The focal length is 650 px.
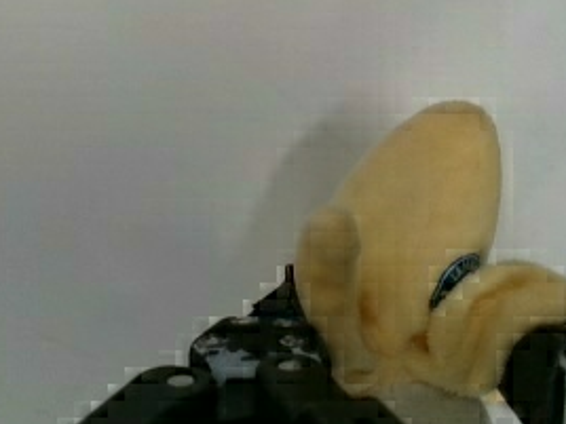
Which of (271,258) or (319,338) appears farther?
(271,258)

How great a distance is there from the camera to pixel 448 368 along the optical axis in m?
0.144

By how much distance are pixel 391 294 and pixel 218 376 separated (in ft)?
0.155

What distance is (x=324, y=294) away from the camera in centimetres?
14.4

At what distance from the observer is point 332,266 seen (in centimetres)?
14.4

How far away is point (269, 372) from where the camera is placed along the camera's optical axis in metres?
0.111

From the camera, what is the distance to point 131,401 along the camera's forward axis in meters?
0.099

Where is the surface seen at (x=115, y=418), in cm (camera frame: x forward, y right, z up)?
(9.5, -2.4, -3.0)

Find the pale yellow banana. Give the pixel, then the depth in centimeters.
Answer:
(425, 252), 14.6 centimeters

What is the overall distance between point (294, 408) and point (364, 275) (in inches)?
2.12

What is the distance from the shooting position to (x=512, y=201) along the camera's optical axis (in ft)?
0.622

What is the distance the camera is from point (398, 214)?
5.85 inches

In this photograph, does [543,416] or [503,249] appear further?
[503,249]

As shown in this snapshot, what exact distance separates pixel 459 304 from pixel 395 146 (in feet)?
0.130

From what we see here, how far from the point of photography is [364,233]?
0.486ft

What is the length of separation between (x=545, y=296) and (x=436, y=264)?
2.4cm

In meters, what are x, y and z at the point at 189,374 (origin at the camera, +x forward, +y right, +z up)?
(0.107, -0.015, -0.027)
